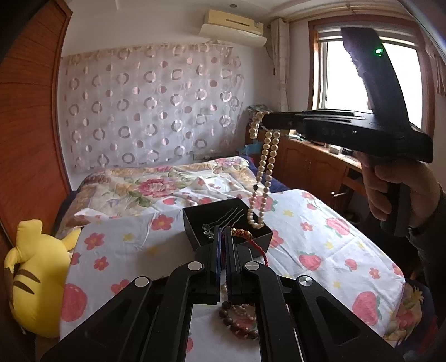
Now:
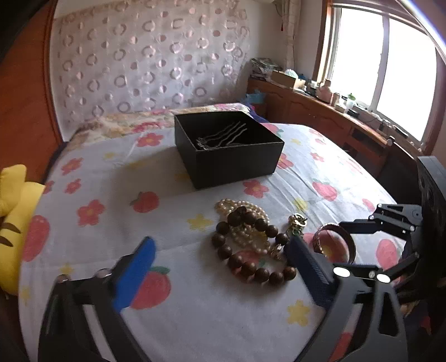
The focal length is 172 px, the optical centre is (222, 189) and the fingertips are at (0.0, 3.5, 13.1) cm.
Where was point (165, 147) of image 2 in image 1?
[176, 232]
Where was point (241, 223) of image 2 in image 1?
[239, 302]
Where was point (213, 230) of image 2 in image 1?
[219, 306]
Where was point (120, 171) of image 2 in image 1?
[140, 255]
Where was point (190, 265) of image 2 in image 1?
[204, 329]
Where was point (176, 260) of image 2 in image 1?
[195, 327]
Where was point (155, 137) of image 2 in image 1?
[166, 220]
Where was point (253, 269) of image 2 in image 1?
[247, 331]
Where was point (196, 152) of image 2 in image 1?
[201, 248]
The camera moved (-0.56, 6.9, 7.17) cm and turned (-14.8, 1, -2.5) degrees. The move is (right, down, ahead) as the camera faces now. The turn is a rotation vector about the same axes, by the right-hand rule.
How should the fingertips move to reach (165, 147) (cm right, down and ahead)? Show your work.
Match in image 1: (176, 232)
Lens distortion: too large to triangulate
Depth ~ 28.4 cm
Right of the camera ~ -10.1 cm
Down from the camera ~ -7.4 cm
Offset = (right, down, depth) - fingertips = (-10.1, -7.4, 28.4) - (0.0, 3.5, 13.1) = (-10.1, -10.9, 15.3) cm
Would the fingertips close on that exact spot? no
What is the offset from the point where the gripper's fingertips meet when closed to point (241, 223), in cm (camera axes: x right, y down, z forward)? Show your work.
Match in image 1: (239, 302)
Lens distortion: too large to triangulate
Depth ~ 17.0 cm
Right of the camera = (x - centre x) * depth / focal length = (241 - 222) * 17.0 / 172 = 1.9 cm
Down from the camera = (y - centre y) * depth / focal length = (223 - 189) * 17.0 / 172 = 3.4 cm
Offset = (right, down, depth) - fingertips = (1.9, 3.4, 17.0) - (0.0, 3.5, 13.1) = (1.9, -0.1, 3.9) cm
Would the fingertips close on that exact spot? no
